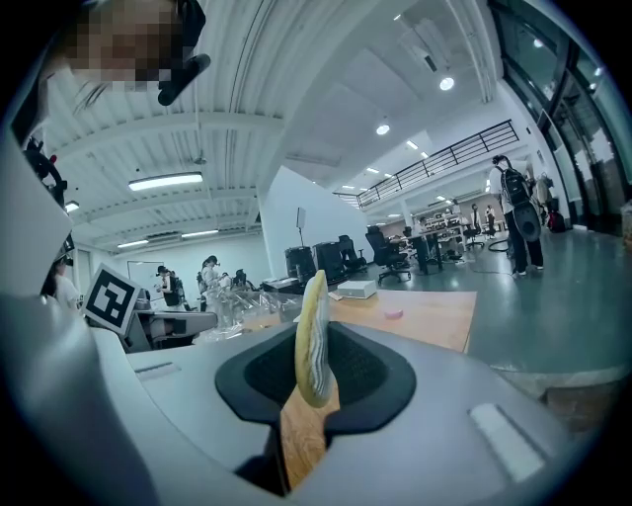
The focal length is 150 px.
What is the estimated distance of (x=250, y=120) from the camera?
48.36 inches

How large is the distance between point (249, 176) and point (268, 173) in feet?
1.83

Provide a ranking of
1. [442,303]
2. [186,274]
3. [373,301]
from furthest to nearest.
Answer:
[186,274] > [373,301] > [442,303]

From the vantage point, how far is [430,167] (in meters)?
3.99

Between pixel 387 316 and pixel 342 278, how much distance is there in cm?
302.7

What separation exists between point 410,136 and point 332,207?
389.6 centimetres

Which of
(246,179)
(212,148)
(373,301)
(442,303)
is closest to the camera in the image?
(442,303)

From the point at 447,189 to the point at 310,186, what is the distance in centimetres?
460.2

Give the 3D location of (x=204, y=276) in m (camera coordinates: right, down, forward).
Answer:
(-1.938, 0.387, 2.152)

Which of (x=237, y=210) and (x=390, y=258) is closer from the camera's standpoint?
(x=390, y=258)

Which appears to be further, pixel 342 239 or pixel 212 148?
pixel 342 239

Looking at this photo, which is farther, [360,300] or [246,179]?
[246,179]

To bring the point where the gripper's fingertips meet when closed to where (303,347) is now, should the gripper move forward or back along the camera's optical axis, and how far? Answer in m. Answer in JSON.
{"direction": "back", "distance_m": 0.024}

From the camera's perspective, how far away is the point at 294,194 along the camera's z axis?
11.466 feet

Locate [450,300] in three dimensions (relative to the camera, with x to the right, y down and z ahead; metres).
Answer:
(0.575, 0.209, 0.515)

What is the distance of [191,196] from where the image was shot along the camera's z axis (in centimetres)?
228.1

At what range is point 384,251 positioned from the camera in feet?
8.57

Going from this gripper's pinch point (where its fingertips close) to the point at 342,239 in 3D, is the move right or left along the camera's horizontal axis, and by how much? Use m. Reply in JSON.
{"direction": "right", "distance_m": 0.570}

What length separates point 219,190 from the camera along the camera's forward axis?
2552 mm

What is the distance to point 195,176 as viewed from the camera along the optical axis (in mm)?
1516

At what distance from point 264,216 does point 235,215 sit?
1.79 meters

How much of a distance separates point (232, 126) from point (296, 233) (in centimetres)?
233.9

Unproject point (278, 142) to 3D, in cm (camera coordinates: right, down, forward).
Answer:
(-51.1, -139.1, 159.7)

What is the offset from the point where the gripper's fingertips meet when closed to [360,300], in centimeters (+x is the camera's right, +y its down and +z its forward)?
(25.4, 23.2, 74.9)

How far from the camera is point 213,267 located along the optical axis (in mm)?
2372

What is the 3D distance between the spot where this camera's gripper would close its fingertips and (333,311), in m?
0.75

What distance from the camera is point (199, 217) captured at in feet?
11.19
